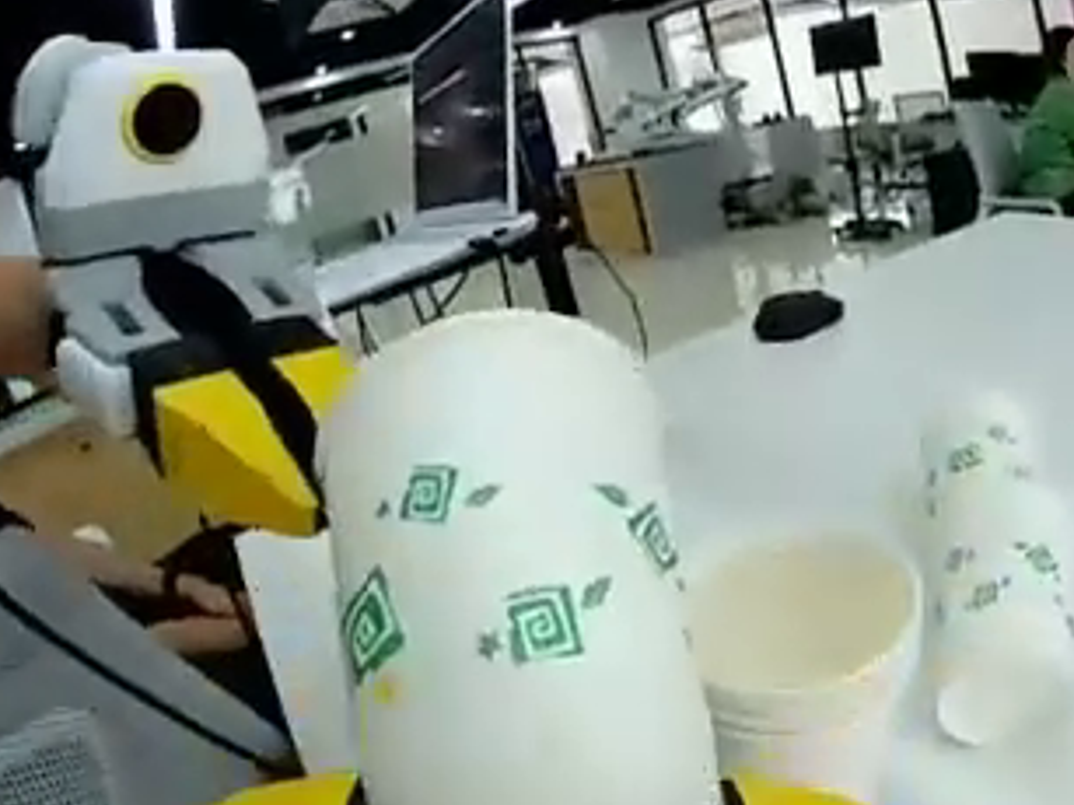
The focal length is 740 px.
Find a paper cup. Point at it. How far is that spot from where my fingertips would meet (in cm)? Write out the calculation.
Where the fingertips would meet: pixel (600, 726), depth ≈ 12.8 cm
Paper cup: pixel (509, 596), depth ≈ 11.0 cm
Forward = object depth − fingertip depth = 11.0 − 12.8 = -1.8 cm
Right of the fingertips ≈ -1.6 cm
Down from the fingertips ≈ -2.9 cm
Distance = √(forward² + right² + down²) = √((-1.8)² + (-1.6)² + (-2.9)²) = 3.8 cm
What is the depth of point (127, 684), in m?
0.257
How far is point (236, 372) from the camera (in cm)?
18.8
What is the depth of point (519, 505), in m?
0.120
